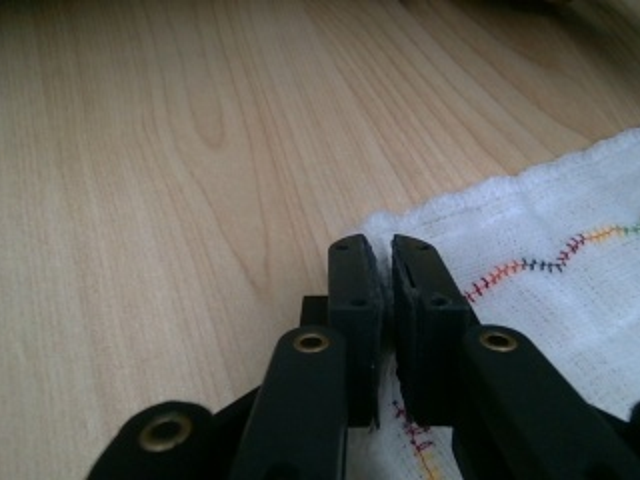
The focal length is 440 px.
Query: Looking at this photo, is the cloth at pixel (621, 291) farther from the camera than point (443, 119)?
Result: no
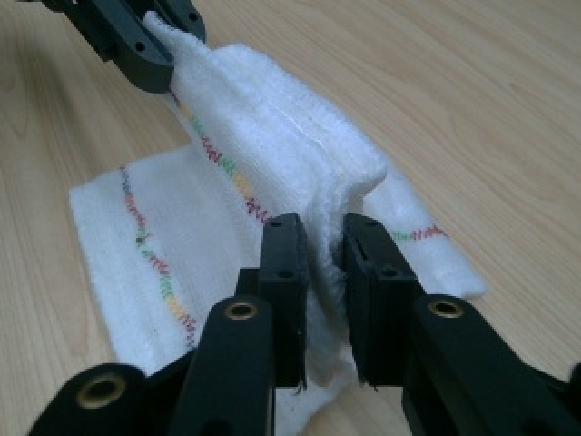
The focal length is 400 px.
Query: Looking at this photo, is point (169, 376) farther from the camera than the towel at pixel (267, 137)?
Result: no
